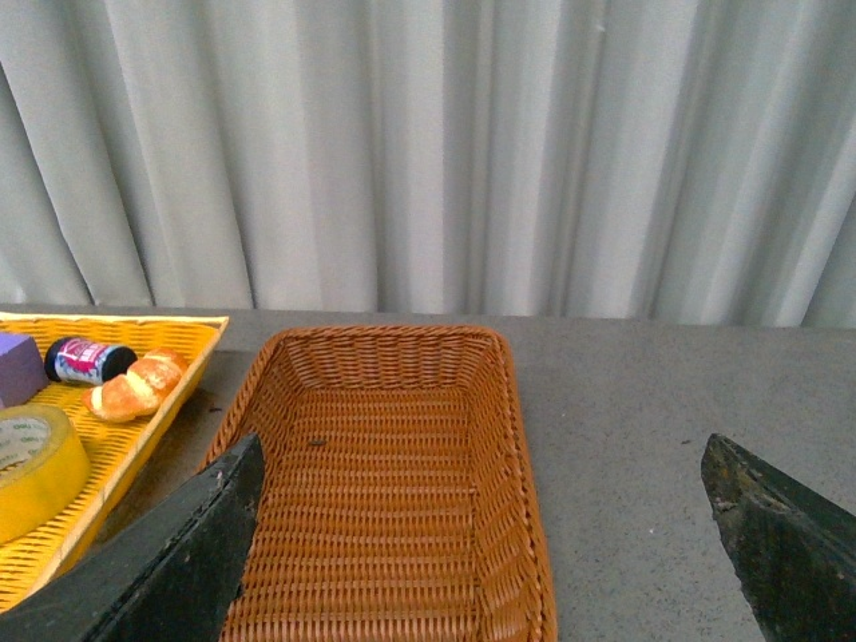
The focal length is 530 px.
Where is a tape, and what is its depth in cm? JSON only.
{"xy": [43, 455], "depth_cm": 41.3}
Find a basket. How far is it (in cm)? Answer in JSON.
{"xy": [399, 531], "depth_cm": 40.4}
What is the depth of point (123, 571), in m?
0.065
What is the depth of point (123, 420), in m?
0.504
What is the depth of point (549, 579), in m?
0.308
